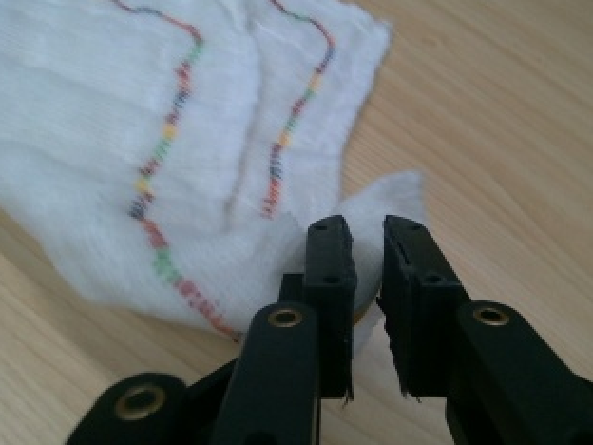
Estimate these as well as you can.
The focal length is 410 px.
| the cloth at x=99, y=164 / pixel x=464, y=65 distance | 20.2 centimetres |
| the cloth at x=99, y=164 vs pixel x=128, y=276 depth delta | 3.6 centimetres |
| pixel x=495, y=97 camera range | 22.7 centimetres |
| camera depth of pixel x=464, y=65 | 23.6 centimetres |
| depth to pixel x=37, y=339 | 13.5 centimetres |
